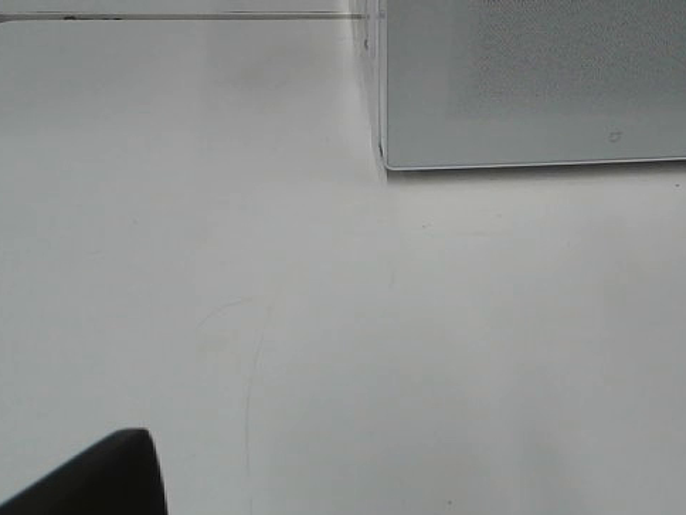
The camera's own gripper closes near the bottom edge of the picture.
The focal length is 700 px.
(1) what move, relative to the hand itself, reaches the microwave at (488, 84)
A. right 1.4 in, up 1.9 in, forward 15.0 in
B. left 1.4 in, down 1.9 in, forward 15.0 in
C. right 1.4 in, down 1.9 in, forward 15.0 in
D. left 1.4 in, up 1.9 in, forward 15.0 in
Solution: A. right 1.4 in, up 1.9 in, forward 15.0 in
